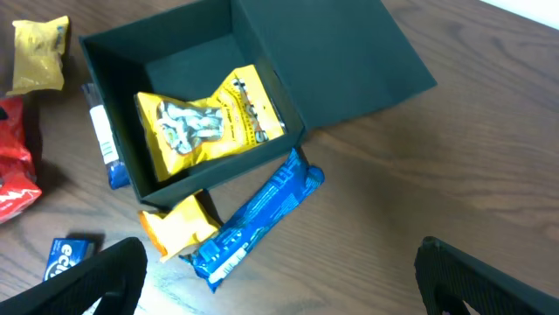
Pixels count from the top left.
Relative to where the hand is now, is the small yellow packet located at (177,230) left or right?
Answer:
left
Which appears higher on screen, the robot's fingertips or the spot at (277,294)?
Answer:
the robot's fingertips
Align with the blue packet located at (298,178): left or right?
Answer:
right
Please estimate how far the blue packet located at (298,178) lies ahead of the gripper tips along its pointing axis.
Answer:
20.7cm
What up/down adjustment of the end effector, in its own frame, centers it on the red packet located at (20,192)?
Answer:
down: 8.4cm
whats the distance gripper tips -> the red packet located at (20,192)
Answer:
33.3cm
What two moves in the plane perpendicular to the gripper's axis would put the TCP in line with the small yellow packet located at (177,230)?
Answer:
left: 10.8cm and down: 12.8cm
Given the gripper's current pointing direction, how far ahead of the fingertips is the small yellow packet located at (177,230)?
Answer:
17.1cm
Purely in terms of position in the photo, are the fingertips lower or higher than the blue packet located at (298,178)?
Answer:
lower
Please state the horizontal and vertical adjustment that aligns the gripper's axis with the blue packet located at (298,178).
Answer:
right: 2.2cm and down: 8.4cm
